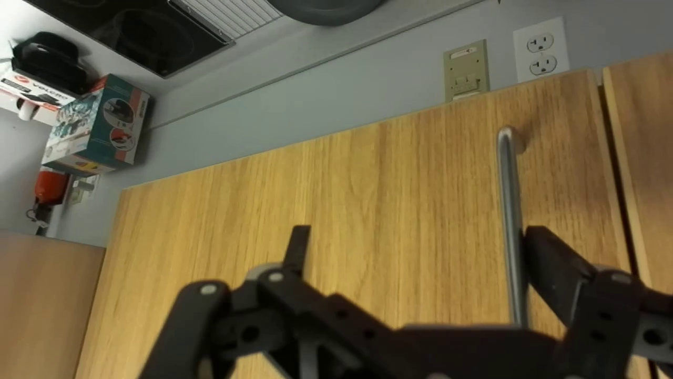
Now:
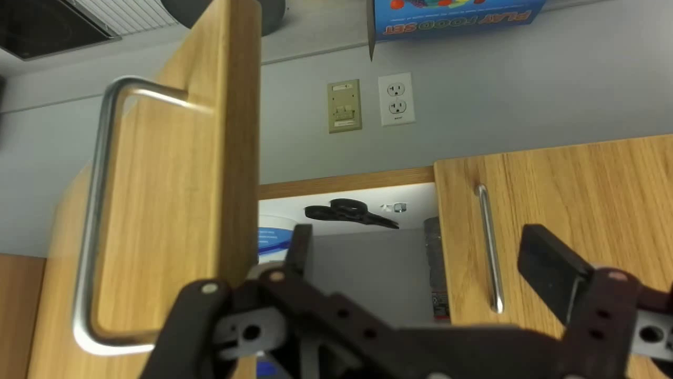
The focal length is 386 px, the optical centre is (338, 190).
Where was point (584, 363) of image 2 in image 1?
on the gripper
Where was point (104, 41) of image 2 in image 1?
[221, 48]
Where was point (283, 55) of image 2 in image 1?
[392, 29]
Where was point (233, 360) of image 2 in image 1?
on the gripper
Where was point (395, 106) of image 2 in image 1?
[540, 65]
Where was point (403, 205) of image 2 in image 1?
hidden
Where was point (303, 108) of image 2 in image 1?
[413, 85]
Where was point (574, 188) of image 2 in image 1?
out of view
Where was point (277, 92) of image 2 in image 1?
[384, 72]
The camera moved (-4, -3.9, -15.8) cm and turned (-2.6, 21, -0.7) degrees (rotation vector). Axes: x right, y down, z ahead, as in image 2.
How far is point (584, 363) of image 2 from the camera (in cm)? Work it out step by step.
In image 1: it moves with the camera, so can't triangulate
Depth by eye ~ 7.4 cm
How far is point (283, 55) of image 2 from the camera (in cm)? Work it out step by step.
In image 1: (392, 29)
Lens distortion: small
With the camera's turn undone = (392, 29) rotated by (2.6, -21, 0.7) degrees = (250, 5)
Shift in y = 5 - 55 = -50 px
Pixels from centre = 5 - 190 = -185 px
Depth = (focal length * move down - pixels from centre * move ahead) / shift = (386 * (-3.9) - (-185) * (-15.8)) / (-50) = (-1505.4 - 2923) / (-50) = -4428.4 / (-50) = 88.6 cm
